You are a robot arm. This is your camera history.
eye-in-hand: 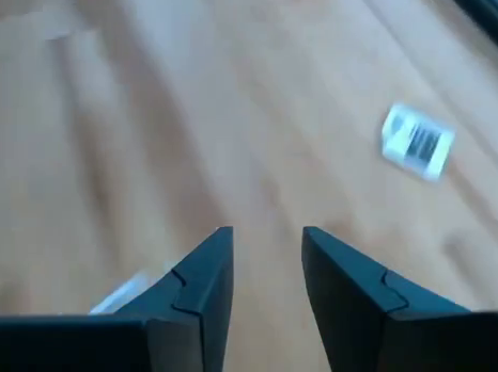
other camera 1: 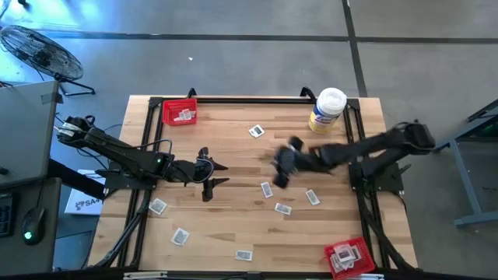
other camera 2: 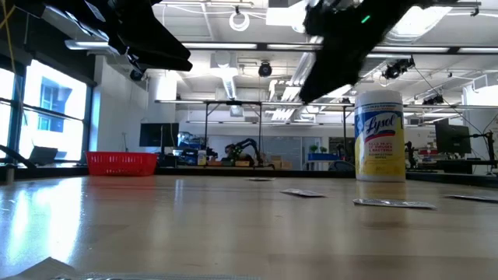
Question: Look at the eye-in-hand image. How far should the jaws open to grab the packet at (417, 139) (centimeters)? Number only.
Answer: 5.8

